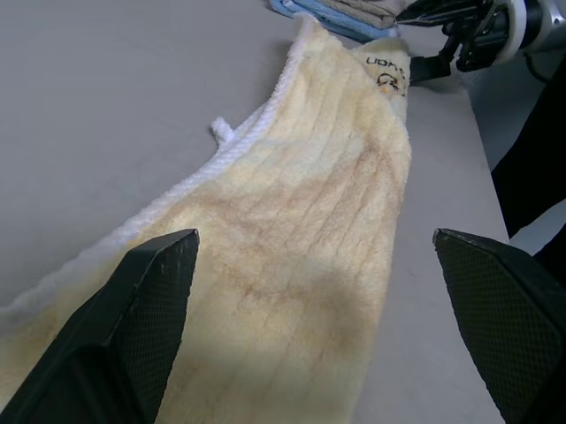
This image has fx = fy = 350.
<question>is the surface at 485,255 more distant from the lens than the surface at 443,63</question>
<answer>no</answer>
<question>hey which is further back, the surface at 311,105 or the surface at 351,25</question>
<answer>surface at 351,25</answer>
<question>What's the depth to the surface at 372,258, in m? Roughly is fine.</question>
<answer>0.16</answer>
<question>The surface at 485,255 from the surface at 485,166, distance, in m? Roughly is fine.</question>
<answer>0.27</answer>
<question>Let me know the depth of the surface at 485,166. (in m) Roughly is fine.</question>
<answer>0.30</answer>
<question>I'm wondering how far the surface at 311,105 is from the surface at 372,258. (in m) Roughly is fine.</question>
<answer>0.12</answer>
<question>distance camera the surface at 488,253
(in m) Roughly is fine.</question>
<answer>0.08</answer>
